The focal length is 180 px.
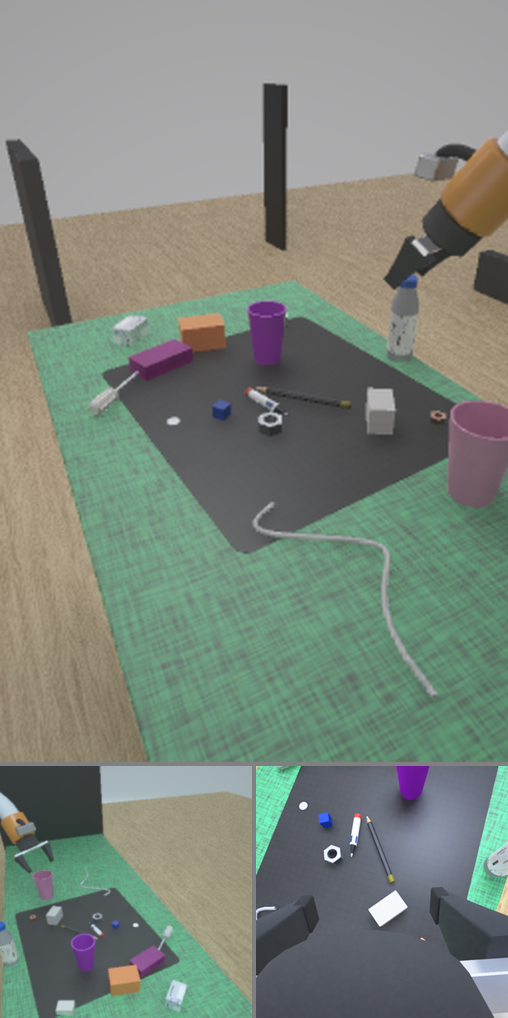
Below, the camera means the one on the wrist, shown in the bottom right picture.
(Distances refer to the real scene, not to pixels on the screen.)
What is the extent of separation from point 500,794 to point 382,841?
0.830ft

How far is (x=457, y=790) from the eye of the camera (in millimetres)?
354

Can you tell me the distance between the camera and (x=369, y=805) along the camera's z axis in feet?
1.222

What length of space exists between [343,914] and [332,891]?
0.170ft

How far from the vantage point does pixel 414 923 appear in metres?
0.322

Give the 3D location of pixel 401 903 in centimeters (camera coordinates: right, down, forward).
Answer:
(3.3, 1.8, 29.0)

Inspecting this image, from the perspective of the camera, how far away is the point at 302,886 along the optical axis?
36.1 cm

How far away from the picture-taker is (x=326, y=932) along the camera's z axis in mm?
339

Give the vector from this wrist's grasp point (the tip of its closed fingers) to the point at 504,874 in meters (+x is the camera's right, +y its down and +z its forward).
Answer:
(0.213, -0.038, 0.176)

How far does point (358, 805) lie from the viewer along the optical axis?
37.6cm

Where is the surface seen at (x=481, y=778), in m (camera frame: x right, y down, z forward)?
(0.204, -0.233, 0.352)

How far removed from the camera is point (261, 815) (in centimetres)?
40.1

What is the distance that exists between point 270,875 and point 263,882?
0.020 meters

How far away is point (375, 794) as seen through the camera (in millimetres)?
375

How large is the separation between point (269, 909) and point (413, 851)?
1.013 feet

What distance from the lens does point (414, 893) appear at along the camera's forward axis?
33.1 cm

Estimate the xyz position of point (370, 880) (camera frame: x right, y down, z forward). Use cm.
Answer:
(-2.2, -2.1, 34.5)

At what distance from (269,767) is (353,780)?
211mm

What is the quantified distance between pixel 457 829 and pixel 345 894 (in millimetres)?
255
